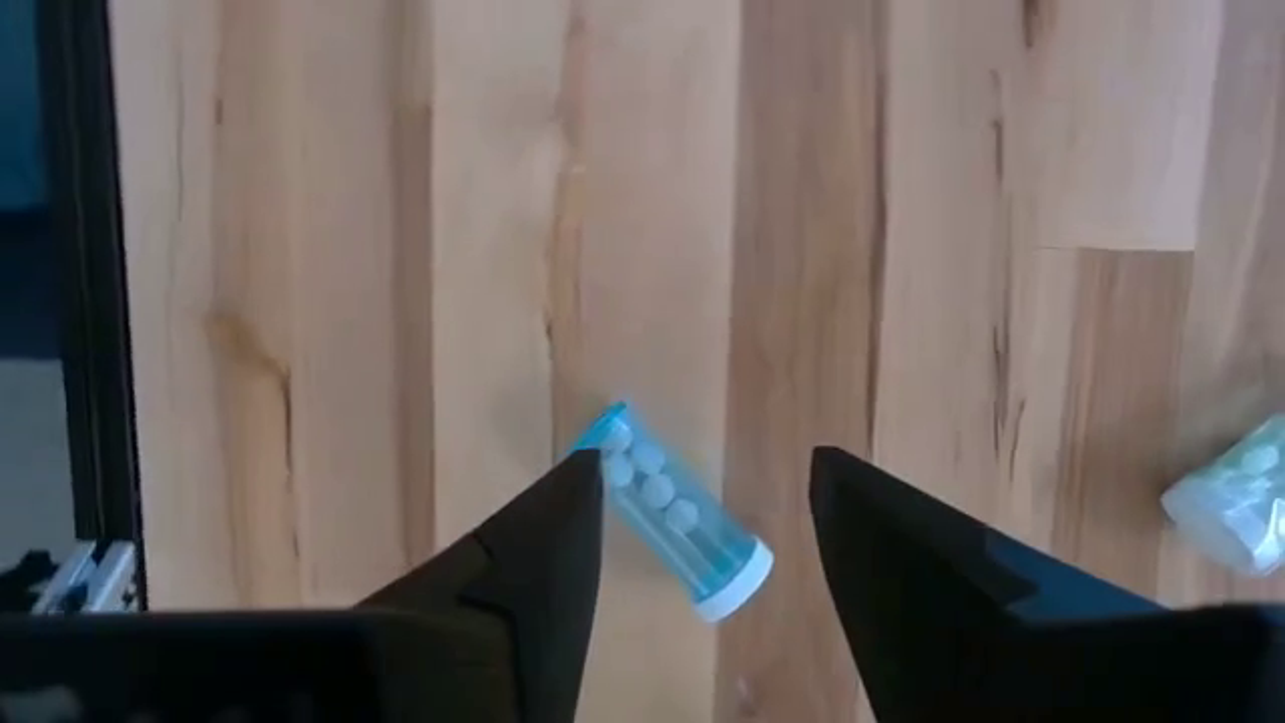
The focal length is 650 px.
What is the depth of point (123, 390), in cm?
20.3
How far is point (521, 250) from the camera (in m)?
0.193
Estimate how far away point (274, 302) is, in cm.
19.8
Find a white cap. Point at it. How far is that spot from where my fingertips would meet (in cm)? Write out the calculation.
Where the fingertips would meet: pixel (719, 472), depth: about 10.9 cm
White cap: pixel (743, 585), depth: about 18.3 cm
Ahead = object depth - fingertip depth = 18.3 - 10.9 = 7.4 cm
Right of the fingertips: about 1.4 cm
Down from the fingertips: about 4.4 cm
Distance = sqrt(ahead^2 + right^2 + down^2) = sqrt(7.4^2 + 1.4^2 + 4.4^2) = 8.7 cm
